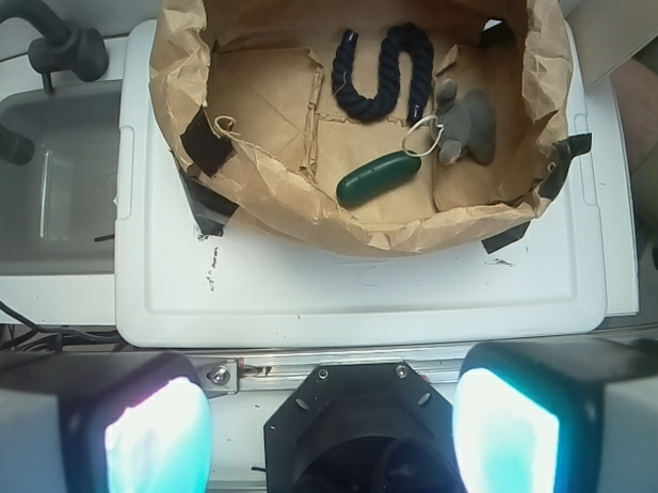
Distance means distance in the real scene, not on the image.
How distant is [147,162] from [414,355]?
279 millimetres

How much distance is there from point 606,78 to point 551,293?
8.31 inches

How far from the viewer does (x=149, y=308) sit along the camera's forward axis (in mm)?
286

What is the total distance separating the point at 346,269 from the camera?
289 mm

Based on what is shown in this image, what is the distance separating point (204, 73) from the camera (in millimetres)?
188

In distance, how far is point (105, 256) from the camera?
0.30 m

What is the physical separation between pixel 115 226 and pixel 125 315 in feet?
0.25

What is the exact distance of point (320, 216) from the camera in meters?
0.18

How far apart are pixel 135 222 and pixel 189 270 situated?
6.4cm

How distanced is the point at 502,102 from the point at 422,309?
0.18 m

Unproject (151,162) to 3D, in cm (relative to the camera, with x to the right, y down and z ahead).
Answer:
(-15.5, -7.4, 29.9)

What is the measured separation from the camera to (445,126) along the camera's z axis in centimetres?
28.4

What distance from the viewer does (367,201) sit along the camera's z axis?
0.29 meters

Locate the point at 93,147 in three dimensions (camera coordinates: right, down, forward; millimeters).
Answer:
(-224, -94, 317)

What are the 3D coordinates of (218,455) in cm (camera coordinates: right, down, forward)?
(-9.0, 16.9, 27.3)

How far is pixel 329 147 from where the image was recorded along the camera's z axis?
0.979 feet

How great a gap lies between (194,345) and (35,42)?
0.31 meters

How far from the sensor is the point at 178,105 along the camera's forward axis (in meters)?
0.18
